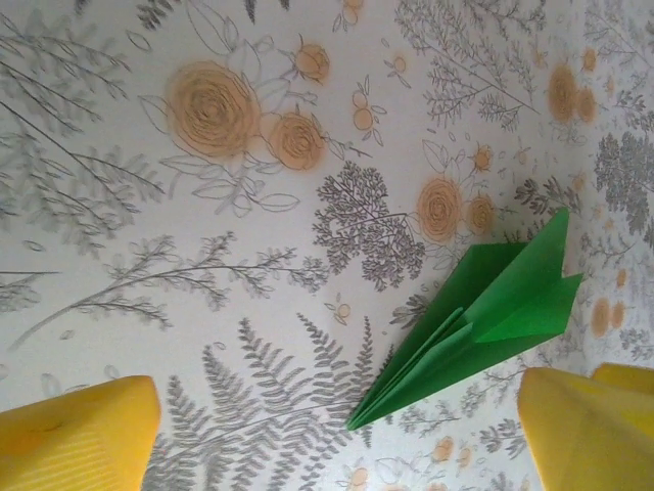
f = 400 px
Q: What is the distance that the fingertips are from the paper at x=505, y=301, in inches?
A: 7.8
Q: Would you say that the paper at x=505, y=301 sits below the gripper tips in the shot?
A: no
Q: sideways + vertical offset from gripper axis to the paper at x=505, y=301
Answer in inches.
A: right: 4.4; down: 2.9
